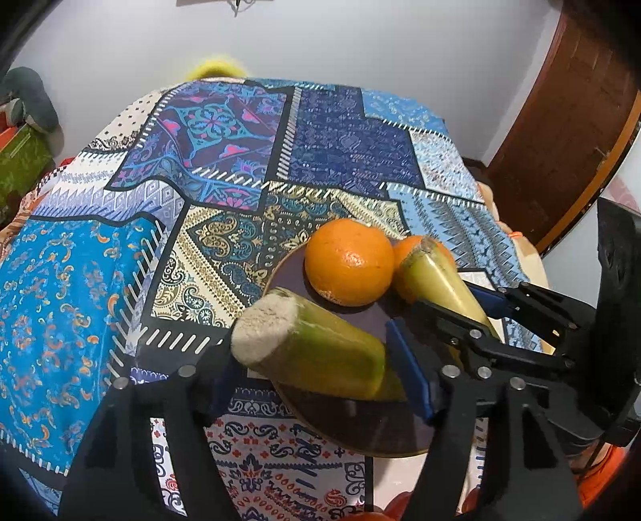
Estimate the distance between the camera and the spot at pixel (141, 134).

~23 centimetres.

In the actual world, the spot at pixel (153, 201) is how far from the spot at pixel (511, 233)?

~46 centimetres.

Which is closer to the camera if you compare the spot at pixel (153, 201) and the spot at pixel (396, 166)?

The spot at pixel (153, 201).

As seen in the photo, which lies farther from the camera: the spot at pixel (247, 360) or the spot at pixel (511, 233)?

The spot at pixel (511, 233).

What's the camera depth reading for the spot at pixel (353, 169)?

~31 centimetres.

Determine the distance from the spot at pixel (396, 166) to the spot at pixel (141, 134).

~36 centimetres.

